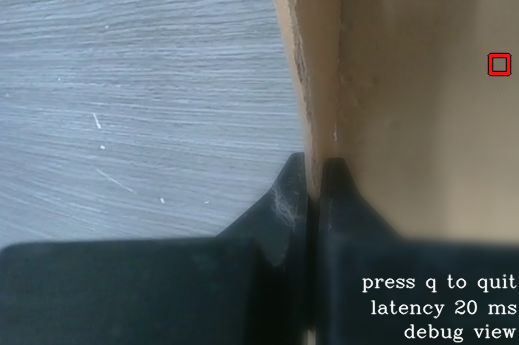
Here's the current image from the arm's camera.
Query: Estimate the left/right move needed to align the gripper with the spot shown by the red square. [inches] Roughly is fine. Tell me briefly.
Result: Approximately 3 in right.
